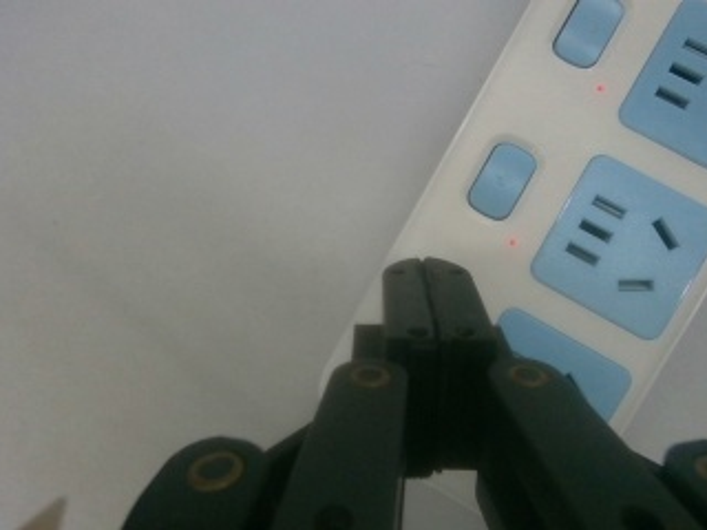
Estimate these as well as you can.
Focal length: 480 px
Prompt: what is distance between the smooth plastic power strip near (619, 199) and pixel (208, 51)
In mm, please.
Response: Between the smooth plastic power strip near (619, 199) and pixel (208, 51), the distance is 134 millimeters.

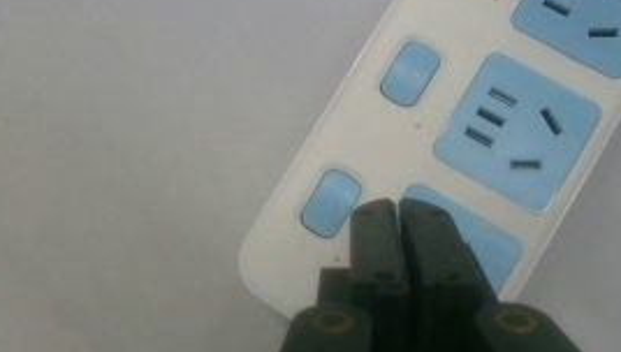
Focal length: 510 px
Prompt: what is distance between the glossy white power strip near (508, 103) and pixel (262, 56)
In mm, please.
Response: Between the glossy white power strip near (508, 103) and pixel (262, 56), the distance is 87 millimeters.

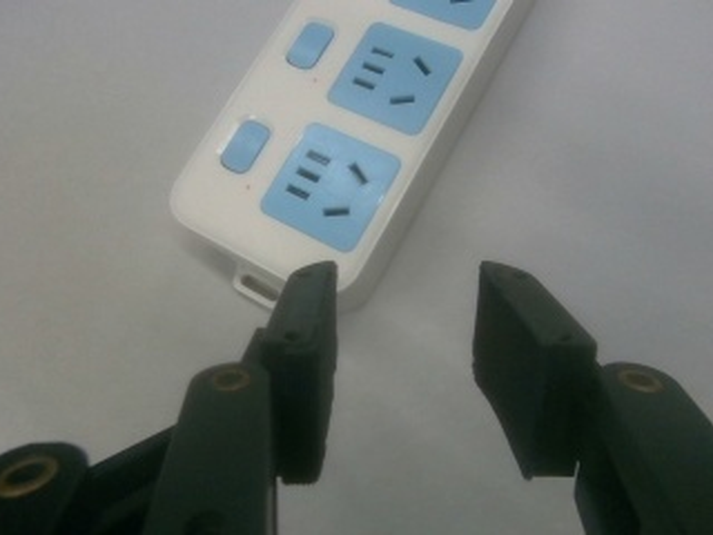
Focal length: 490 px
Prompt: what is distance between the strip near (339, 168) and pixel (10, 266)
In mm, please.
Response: Between the strip near (339, 168) and pixel (10, 266), the distance is 144 millimeters.

